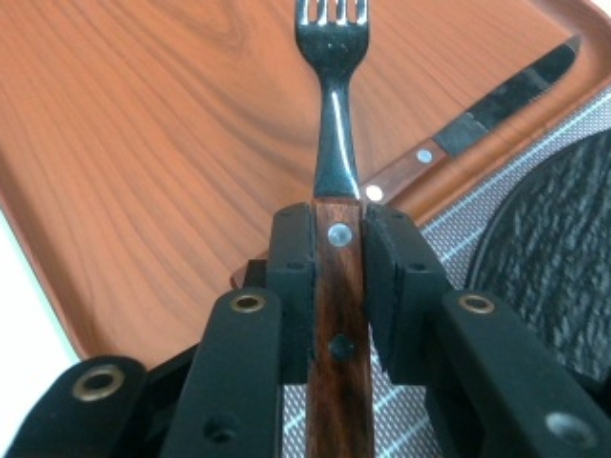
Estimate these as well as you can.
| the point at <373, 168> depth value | 0.17 m |
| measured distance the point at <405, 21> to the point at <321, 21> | 0.10 m |
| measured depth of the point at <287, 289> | 0.08 m |
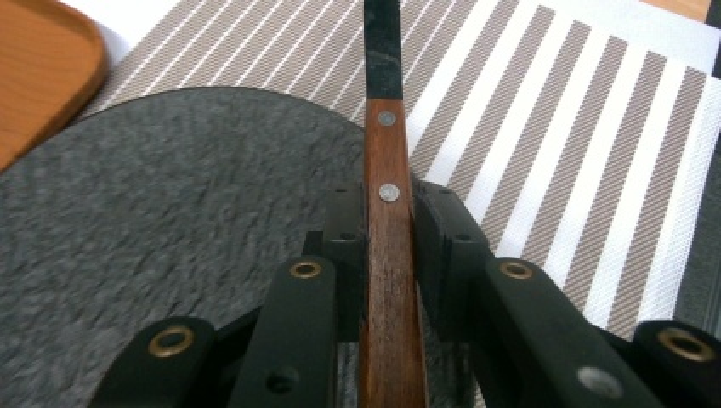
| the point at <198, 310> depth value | 0.15 m |
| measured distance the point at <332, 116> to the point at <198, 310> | 0.10 m |
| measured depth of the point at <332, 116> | 0.17 m |
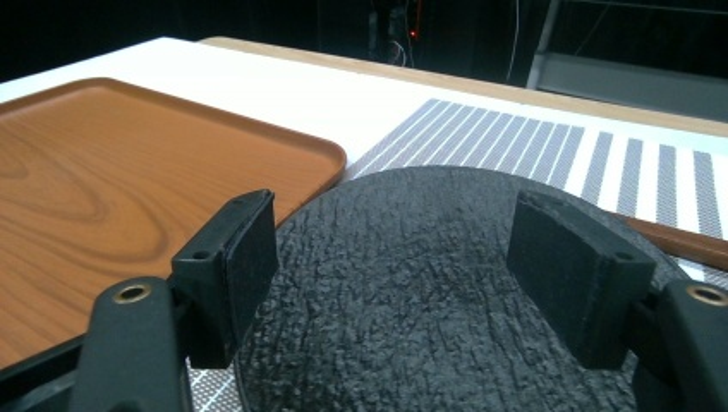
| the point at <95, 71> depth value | 0.50 m |
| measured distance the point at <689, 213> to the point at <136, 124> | 0.46 m |
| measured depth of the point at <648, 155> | 0.29 m |
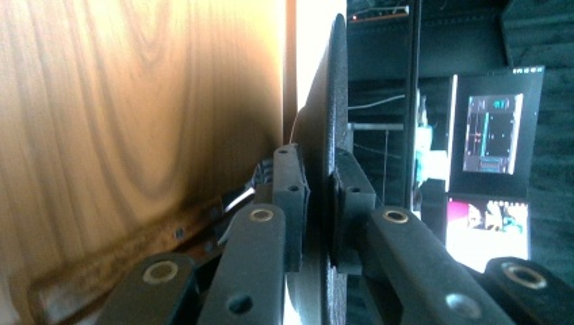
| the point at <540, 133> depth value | 1.71 m |
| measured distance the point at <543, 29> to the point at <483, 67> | 0.50 m |
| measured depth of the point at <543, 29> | 1.69 m |
